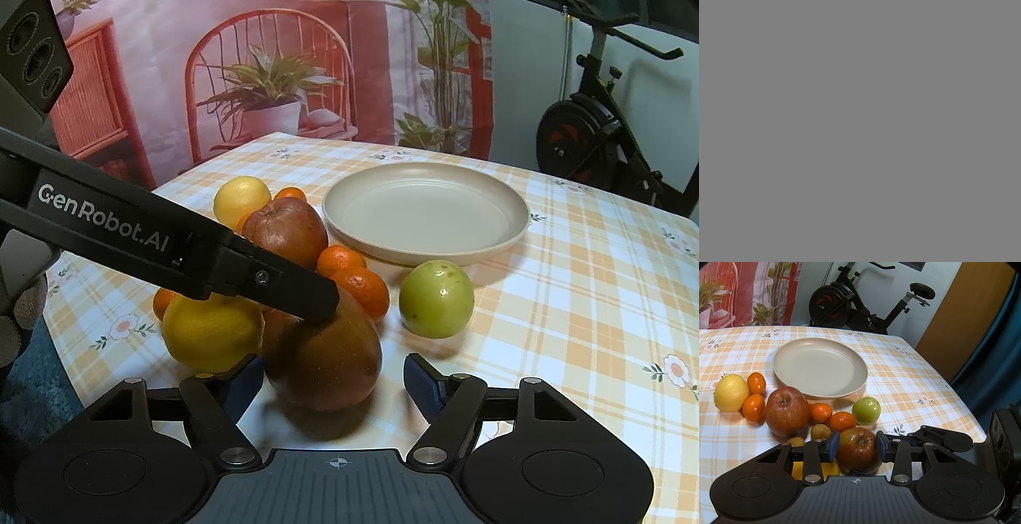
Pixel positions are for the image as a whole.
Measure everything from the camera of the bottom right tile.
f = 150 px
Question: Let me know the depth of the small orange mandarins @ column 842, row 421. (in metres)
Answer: 0.203 m

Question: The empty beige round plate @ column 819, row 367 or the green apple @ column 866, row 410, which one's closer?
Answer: the green apple

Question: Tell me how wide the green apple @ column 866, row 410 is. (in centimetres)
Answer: 4.7 cm

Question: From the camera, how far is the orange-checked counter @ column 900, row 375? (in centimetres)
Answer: 40.2 cm

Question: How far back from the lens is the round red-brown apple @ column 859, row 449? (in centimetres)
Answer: 14.4 cm

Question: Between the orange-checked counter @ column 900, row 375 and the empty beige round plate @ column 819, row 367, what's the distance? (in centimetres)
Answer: 22.0 cm

